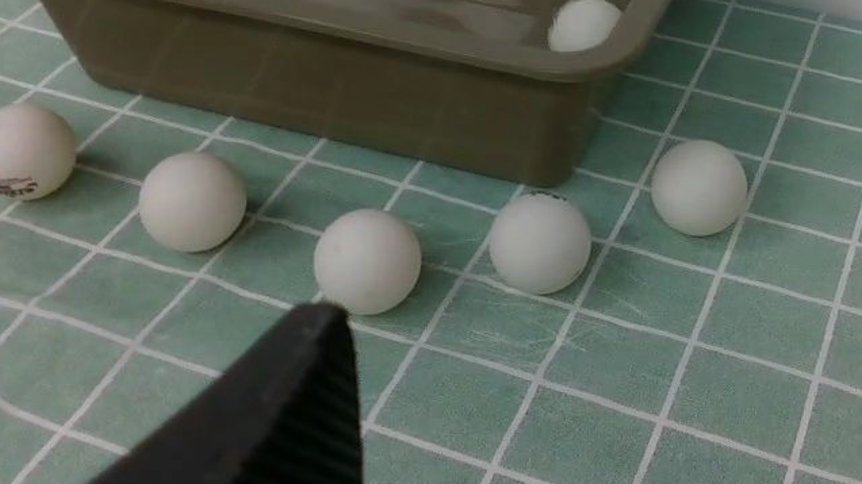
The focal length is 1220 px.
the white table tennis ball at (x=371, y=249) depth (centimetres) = 46
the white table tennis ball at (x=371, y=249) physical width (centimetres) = 4
